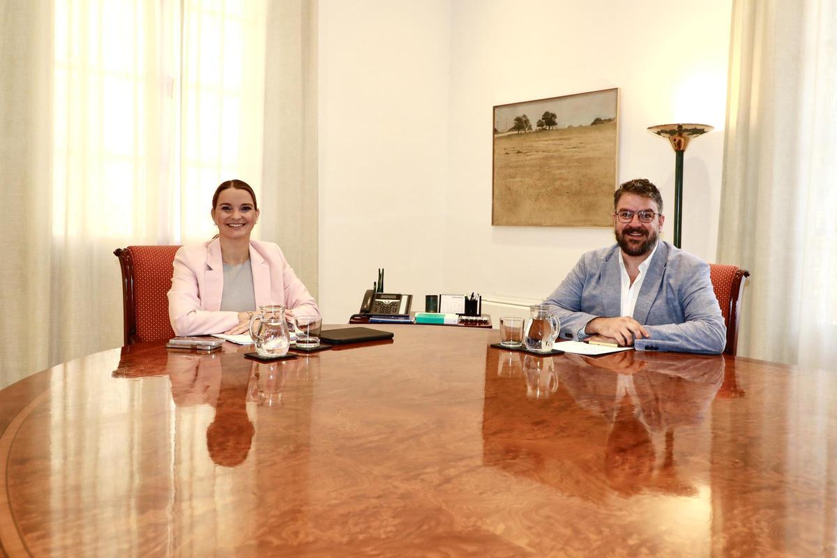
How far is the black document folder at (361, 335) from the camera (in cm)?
235.0
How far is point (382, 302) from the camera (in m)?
3.12
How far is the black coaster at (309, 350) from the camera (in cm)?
213.9
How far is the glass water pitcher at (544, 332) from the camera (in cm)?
212.7
